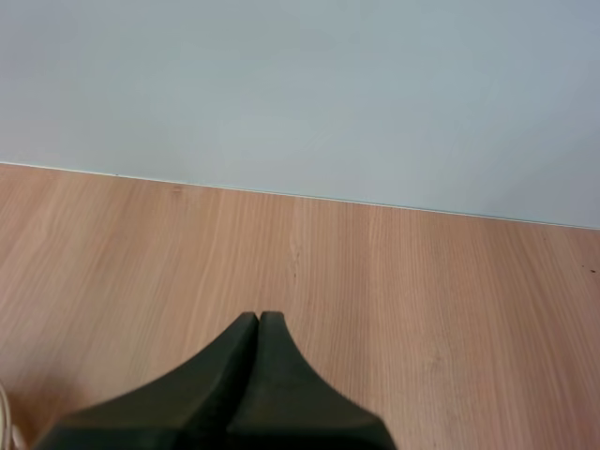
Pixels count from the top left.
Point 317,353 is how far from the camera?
0.316 m

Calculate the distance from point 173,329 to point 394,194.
0.258 m

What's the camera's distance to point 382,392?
0.302 m

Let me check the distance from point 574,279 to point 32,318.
0.522 m

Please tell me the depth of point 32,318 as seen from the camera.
0.318 m

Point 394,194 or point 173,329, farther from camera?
Point 394,194

